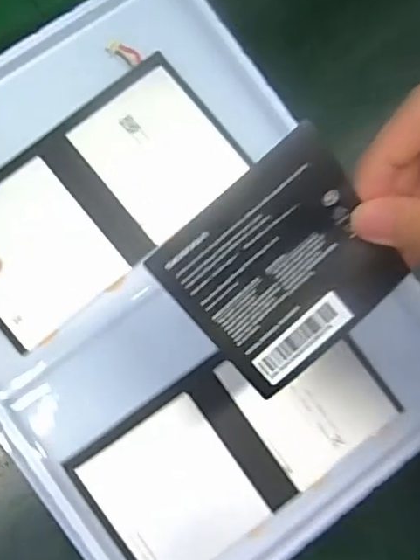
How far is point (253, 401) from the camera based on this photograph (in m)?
0.314

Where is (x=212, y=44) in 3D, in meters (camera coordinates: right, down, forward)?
(0.000, -0.139, 0.349)

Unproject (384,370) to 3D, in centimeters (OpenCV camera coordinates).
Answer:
(9.9, 5.3, 33.3)

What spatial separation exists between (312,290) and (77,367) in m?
0.142

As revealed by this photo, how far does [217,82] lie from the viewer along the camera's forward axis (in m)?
0.346

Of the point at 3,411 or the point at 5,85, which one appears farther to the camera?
the point at 5,85

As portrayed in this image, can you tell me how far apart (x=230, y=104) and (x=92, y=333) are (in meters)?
0.158

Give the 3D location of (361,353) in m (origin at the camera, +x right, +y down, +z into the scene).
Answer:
(0.086, 0.043, 0.334)

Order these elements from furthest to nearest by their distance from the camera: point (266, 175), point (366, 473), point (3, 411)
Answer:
point (366, 473) → point (3, 411) → point (266, 175)

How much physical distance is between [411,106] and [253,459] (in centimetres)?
19.2

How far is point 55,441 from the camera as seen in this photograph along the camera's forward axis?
0.958ft

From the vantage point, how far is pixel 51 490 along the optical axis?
0.933 feet

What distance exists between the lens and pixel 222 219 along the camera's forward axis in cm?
21.3

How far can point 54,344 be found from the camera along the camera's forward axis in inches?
11.92

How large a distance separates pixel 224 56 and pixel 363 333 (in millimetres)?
183

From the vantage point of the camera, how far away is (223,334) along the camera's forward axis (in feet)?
0.742

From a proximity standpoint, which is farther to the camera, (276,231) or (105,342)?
(105,342)

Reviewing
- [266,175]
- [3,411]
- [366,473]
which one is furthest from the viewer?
[366,473]

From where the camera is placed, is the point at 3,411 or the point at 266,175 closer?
the point at 266,175

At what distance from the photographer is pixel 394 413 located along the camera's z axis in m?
0.328

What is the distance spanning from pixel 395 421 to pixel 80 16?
295 millimetres

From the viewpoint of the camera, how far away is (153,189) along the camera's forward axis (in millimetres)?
329

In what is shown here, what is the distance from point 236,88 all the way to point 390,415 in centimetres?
21.0
